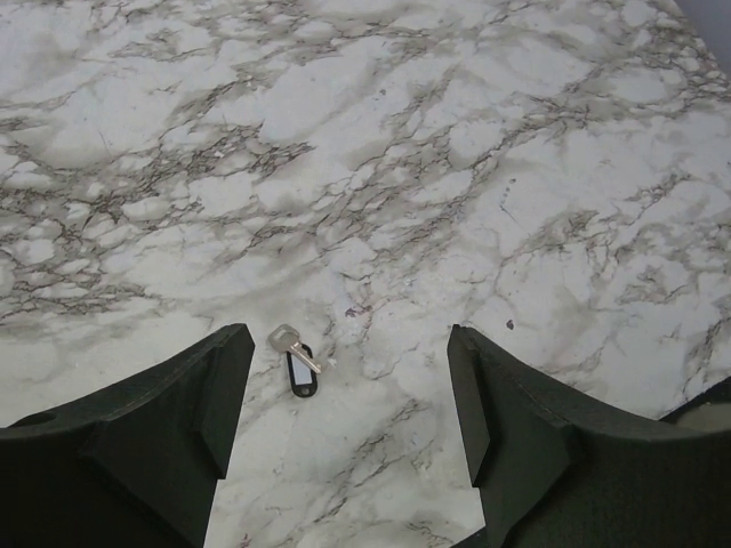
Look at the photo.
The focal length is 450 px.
How far are the tips of the gripper jaws from the silver key at (286, 337)? -> Roughly 24.3 cm
